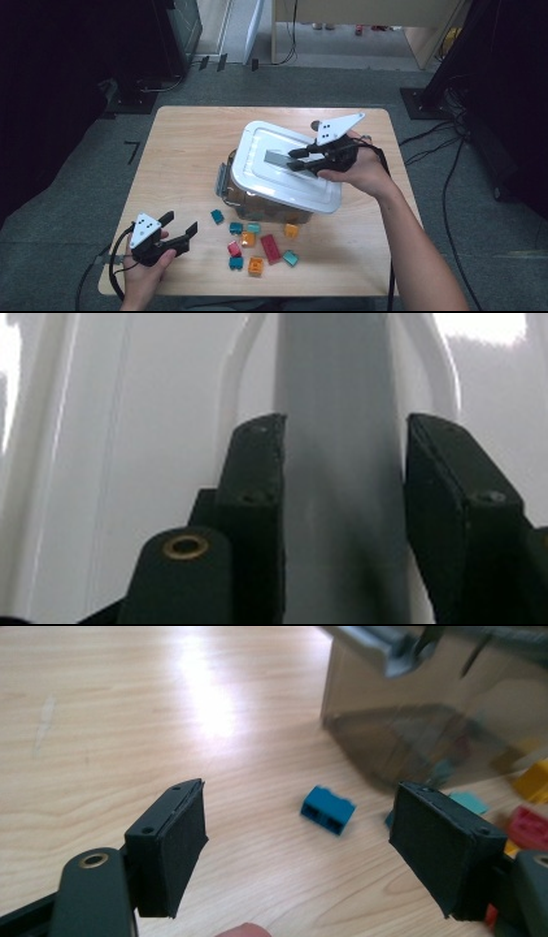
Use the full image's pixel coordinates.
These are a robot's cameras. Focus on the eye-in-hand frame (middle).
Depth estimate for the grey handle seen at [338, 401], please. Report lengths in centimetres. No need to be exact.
10cm
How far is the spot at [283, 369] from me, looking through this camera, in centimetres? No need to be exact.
11cm
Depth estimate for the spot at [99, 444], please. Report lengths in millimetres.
123mm
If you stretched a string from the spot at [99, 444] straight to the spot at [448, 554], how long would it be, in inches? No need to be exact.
3in
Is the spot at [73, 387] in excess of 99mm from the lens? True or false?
True
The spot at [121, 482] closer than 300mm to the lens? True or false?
True
